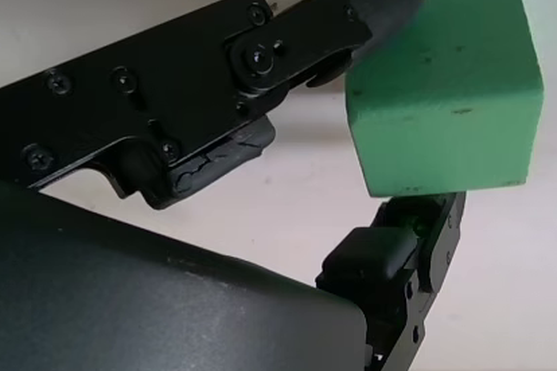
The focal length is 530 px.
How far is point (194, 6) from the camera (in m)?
0.176
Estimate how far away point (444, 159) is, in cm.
14.8
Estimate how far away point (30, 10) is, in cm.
18.1
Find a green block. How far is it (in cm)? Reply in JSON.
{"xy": [443, 106], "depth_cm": 13.5}
